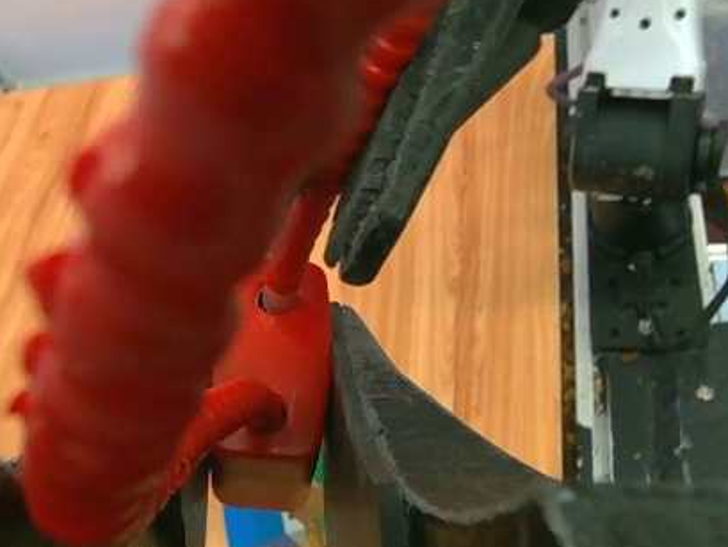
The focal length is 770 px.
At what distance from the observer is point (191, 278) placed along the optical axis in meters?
0.044

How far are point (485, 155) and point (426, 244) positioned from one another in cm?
10.0

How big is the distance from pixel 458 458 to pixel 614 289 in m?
0.502

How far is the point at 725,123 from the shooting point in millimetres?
463

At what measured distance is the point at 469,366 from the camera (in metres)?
0.558

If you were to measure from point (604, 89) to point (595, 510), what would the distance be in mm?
461

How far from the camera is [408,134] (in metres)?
0.085

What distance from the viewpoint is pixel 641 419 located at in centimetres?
50.9

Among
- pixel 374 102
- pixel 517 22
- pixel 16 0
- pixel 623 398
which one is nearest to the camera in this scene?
pixel 374 102

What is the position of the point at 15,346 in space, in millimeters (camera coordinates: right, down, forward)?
(-315, 66, 669)

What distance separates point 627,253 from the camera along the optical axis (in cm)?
56.2

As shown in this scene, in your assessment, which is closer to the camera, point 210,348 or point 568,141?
point 210,348

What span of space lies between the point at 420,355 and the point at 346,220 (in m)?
0.490

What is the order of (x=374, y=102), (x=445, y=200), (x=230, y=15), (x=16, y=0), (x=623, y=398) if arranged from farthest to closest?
(x=16, y=0), (x=445, y=200), (x=623, y=398), (x=374, y=102), (x=230, y=15)

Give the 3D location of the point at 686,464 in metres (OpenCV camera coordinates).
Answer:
(0.189, 0.112, 0.487)

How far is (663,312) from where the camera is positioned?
1.761 ft

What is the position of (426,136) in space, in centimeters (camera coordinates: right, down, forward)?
(0.7, -1.5, 8.5)

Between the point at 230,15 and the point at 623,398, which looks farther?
the point at 623,398

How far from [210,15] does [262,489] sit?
0.089 metres

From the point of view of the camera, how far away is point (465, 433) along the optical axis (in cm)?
9.0

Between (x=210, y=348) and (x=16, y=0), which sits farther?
(x=16, y=0)

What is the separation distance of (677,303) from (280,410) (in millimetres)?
481

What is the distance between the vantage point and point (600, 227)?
55.6 cm
